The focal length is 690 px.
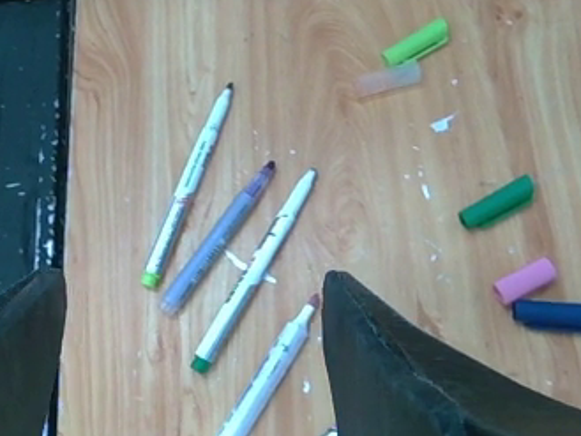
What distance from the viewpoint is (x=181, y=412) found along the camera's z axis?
0.365 meters

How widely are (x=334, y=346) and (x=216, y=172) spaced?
28.1 cm

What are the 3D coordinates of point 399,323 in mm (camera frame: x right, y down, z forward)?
(17, 17, 114)

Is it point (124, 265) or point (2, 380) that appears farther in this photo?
point (124, 265)

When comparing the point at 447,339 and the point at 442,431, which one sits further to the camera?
the point at 447,339

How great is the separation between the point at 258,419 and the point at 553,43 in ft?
0.893

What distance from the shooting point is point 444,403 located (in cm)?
8.2

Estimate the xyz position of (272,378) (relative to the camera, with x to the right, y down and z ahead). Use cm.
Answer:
(-1.0, 8.3, 35.8)

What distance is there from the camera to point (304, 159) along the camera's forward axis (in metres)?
0.403

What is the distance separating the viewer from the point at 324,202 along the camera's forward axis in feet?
1.295

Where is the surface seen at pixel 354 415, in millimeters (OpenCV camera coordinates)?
(10, 33, 118)

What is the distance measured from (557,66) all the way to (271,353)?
232 mm

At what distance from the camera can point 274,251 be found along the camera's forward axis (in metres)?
0.381

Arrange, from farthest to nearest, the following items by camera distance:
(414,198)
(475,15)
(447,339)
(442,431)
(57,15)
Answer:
(57,15) → (475,15) → (414,198) → (447,339) → (442,431)

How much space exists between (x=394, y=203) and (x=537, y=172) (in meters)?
0.079

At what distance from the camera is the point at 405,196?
0.391 meters

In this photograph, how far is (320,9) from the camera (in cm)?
43.4

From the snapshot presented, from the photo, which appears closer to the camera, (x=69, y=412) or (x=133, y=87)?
(x=69, y=412)

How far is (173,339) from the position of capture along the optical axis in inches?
14.85

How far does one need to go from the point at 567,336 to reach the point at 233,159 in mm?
202

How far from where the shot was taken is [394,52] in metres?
0.410

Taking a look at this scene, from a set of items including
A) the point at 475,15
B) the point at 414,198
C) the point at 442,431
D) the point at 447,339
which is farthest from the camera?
the point at 475,15

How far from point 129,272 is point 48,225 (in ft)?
0.203
